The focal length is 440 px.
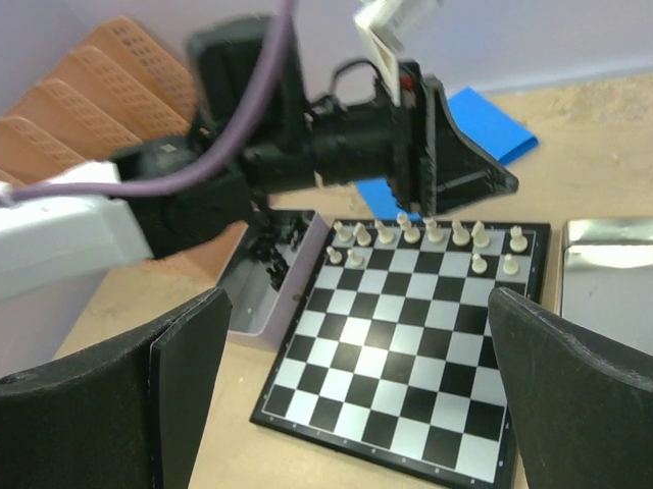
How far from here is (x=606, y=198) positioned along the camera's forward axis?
1.527 ft

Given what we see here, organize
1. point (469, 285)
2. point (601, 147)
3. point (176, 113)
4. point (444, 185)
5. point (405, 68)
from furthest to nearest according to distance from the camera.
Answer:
point (176, 113), point (601, 147), point (469, 285), point (444, 185), point (405, 68)

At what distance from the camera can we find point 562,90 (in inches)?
23.13

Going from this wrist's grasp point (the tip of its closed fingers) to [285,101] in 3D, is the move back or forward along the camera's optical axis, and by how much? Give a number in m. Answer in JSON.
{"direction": "forward", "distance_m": 0.132}

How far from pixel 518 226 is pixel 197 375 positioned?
0.438 metres

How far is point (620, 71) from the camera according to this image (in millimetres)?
569

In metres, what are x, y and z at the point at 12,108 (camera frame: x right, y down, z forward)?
(-0.476, -0.207, 0.712)

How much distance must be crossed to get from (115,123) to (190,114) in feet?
0.508

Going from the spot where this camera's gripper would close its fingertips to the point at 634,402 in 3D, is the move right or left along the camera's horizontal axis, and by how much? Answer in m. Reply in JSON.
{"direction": "right", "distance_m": 0.038}

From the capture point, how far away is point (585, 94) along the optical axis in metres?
0.565

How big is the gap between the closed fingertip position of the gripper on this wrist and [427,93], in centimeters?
18.8

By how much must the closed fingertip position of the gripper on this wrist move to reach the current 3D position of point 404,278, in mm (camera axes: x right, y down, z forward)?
(80, 22, 360)

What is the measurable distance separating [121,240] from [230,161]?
3.25 inches

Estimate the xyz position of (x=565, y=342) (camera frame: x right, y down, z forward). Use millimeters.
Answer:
(51, 21, 91)

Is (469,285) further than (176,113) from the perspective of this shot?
No

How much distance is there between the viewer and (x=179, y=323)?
11.3 cm

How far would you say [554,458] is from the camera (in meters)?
0.095

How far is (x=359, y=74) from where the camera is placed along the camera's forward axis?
2.409ft

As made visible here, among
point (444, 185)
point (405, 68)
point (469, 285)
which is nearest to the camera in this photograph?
point (405, 68)

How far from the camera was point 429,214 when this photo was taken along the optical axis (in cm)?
33.1

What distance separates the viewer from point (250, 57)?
0.262m

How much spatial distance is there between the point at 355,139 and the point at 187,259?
15.32 inches

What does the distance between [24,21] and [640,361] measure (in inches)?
37.79

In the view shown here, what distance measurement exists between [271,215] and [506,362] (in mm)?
558

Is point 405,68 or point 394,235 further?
point 394,235

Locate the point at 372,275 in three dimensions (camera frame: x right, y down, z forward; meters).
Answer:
(0.057, 0.038, 0.533)

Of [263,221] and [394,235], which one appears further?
[263,221]
